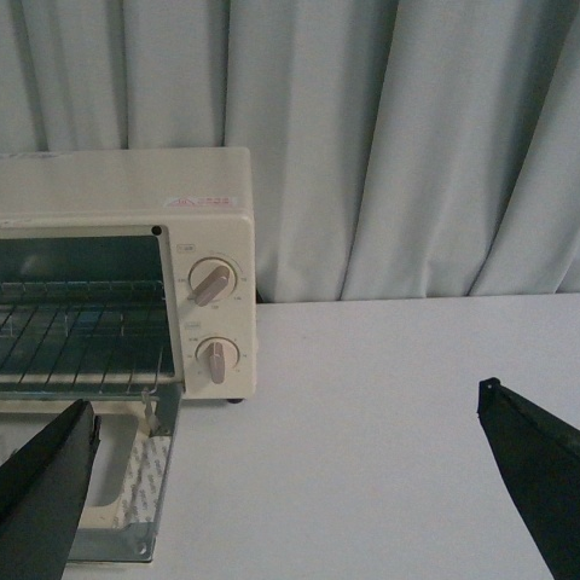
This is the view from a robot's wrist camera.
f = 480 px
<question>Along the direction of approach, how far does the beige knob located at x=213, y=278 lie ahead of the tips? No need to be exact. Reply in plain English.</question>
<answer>Along the tool axis, the beige knob located at x=213, y=278 sits beyond the tool tip by 24 centimetres.</answer>
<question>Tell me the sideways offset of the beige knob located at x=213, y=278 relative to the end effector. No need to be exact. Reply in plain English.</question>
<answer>Lining my fingers up with the beige knob located at x=213, y=278 takes a sideways move of 2 centimetres to the left.</answer>
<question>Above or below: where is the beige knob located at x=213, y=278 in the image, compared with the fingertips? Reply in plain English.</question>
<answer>The beige knob located at x=213, y=278 appears above the fingertips in the image.</answer>
